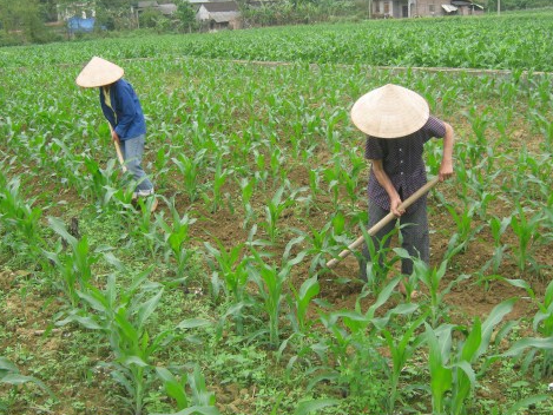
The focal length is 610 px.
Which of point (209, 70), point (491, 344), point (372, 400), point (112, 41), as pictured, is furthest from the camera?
point (112, 41)

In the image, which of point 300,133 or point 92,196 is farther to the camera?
point 300,133

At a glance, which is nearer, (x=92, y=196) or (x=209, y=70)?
(x=92, y=196)

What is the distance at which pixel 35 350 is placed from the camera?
318cm

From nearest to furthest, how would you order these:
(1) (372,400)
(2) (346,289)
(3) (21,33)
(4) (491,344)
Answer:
(1) (372,400), (4) (491,344), (2) (346,289), (3) (21,33)

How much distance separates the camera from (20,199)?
4456mm

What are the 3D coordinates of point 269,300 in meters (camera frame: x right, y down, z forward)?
(-0.04, 0.47, 3.06)

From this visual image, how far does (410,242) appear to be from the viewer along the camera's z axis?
3610 mm

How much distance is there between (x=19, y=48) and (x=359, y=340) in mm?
34053

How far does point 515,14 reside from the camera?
35.5m

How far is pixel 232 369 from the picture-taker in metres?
2.94

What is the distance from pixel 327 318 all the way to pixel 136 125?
3.09 meters

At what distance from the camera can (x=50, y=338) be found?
3.29 metres

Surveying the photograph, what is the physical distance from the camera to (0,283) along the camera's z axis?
3965mm

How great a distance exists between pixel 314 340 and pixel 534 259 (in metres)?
1.56

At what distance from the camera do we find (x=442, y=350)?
2.37m

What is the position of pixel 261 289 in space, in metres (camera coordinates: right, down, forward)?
(-0.08, 0.42, 3.13)

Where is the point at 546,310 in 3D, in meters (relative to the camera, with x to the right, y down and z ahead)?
(1.19, 0.45, 2.68)

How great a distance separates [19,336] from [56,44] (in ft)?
121

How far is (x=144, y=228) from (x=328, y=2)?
51.3 metres

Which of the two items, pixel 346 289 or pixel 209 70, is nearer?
pixel 346 289

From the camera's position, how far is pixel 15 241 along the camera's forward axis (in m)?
4.41

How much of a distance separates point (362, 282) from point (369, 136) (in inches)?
33.3
